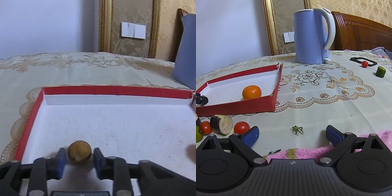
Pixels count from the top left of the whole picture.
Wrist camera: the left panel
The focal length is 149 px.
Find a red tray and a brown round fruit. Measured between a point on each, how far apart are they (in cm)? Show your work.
Red tray: pixel (28, 127), depth: about 17.0 cm
Brown round fruit: pixel (79, 152), depth: about 14.8 cm
Difference in the image plane: about 6.4 cm
Depth difference = 17.0 - 14.8 = 2.2 cm
Distance = sqrt(difference in the image plane^2 + depth difference^2) = sqrt(6.4^2 + 2.2^2) = 6.8 cm
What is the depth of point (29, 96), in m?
0.287
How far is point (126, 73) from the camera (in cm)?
38.6
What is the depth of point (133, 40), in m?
0.769
